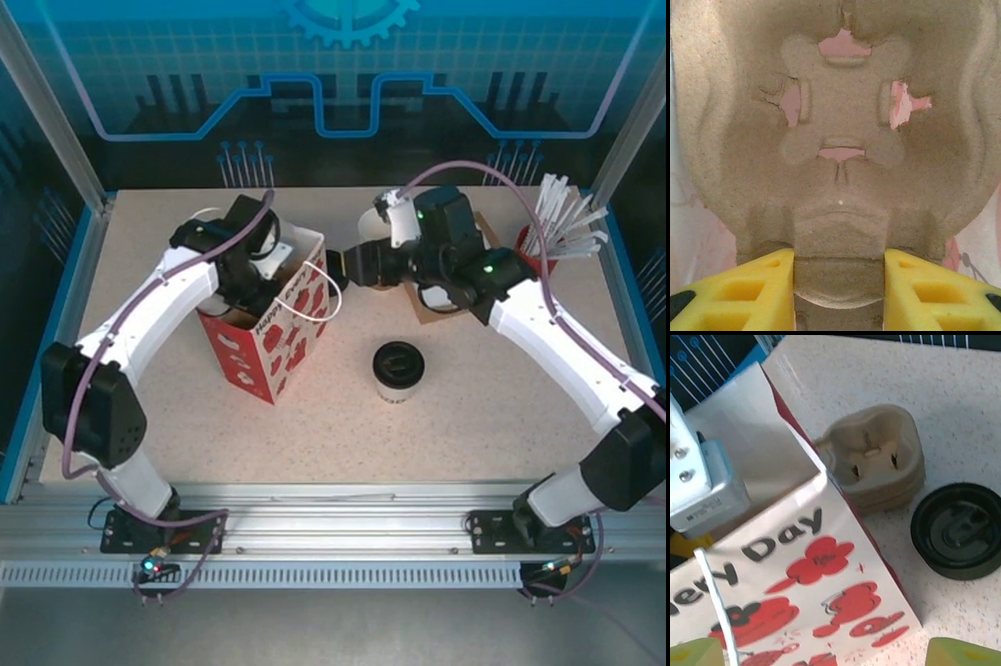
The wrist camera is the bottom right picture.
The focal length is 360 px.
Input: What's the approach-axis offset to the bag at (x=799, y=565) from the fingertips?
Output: 9.7 cm
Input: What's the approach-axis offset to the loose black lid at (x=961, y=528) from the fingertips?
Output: 24.3 cm
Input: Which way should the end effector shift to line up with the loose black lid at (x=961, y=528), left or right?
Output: right
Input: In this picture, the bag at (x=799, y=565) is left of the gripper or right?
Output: left
